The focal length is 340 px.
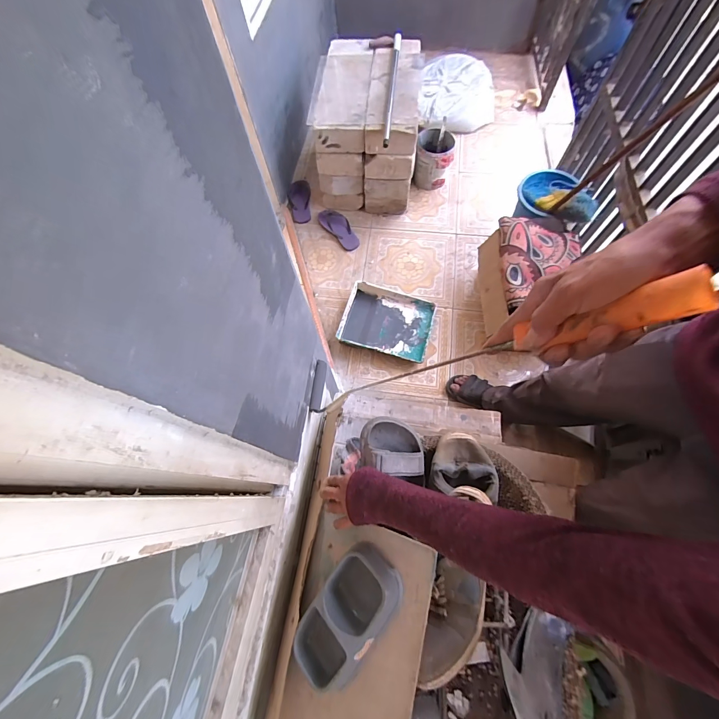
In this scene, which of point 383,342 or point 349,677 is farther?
point 383,342

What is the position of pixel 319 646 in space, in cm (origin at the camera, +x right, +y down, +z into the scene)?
(-6.2, 44.4, 52.2)

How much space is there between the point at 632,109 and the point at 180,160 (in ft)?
4.992

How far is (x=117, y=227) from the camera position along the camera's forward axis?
175mm

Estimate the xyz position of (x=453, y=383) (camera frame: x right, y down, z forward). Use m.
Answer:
(0.359, 0.092, 1.295)

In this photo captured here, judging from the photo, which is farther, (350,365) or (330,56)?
(330,56)

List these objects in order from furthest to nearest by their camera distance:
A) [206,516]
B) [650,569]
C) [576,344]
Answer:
1. [206,516]
2. [576,344]
3. [650,569]

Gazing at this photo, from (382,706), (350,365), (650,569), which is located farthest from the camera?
(350,365)

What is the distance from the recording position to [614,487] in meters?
0.642

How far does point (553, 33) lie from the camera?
5.563 ft

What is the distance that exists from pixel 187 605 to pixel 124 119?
425 mm

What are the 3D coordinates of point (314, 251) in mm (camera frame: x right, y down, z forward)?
(-209, -505, 1576)

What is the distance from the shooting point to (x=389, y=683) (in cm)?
47.7

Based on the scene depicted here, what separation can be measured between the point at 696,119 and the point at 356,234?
45.17 inches

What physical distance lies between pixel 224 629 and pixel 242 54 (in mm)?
1575

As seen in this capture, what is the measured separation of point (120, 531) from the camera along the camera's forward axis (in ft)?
0.710

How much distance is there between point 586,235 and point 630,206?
0.193 metres

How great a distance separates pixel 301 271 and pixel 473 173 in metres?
1.057

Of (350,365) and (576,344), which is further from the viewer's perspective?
(350,365)

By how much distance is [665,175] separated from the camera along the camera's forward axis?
3.245ft

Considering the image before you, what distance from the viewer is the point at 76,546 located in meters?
0.186

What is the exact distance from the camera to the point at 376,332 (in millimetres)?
1372

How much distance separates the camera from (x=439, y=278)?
4.897ft
